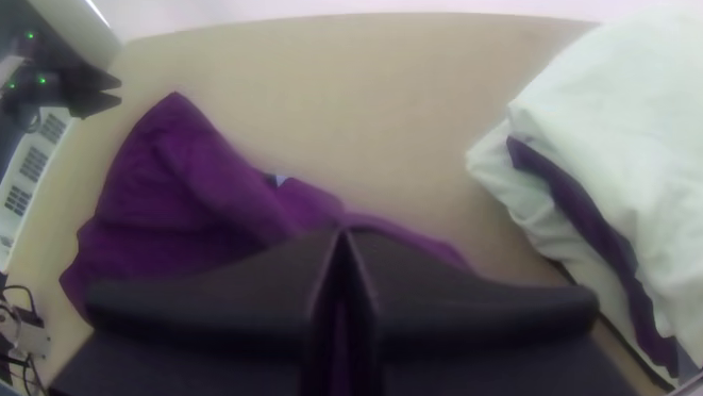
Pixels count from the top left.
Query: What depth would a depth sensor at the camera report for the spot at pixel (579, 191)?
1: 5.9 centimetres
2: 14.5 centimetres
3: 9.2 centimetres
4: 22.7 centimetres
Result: 4
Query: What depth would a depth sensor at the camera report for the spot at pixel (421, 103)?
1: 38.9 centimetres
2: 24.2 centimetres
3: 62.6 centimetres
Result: 1
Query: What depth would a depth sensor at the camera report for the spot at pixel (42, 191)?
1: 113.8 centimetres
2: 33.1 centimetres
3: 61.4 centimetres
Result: 3
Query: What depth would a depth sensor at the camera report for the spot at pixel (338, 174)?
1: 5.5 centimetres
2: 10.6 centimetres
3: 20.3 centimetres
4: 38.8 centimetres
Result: 4
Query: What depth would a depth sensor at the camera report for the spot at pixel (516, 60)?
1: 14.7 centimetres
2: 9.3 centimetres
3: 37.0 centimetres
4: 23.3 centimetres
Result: 3
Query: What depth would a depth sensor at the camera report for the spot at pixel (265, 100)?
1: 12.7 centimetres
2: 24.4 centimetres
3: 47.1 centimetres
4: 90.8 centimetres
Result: 3
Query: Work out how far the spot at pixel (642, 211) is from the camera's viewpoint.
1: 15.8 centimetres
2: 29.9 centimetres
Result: 1
